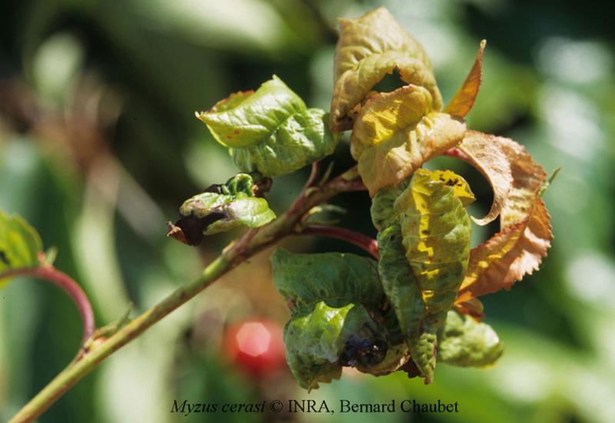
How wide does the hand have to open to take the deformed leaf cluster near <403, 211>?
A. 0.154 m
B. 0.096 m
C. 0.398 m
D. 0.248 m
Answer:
B. 0.096 m
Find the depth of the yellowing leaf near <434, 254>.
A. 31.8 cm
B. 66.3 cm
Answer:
A. 31.8 cm
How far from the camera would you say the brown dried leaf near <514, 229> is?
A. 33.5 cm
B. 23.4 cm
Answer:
A. 33.5 cm
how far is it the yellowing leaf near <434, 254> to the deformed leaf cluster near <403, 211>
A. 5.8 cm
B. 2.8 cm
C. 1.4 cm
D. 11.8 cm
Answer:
C. 1.4 cm
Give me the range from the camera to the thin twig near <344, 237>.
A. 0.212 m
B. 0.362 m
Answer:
B. 0.362 m
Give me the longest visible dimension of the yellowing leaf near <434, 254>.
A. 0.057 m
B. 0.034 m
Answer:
A. 0.057 m
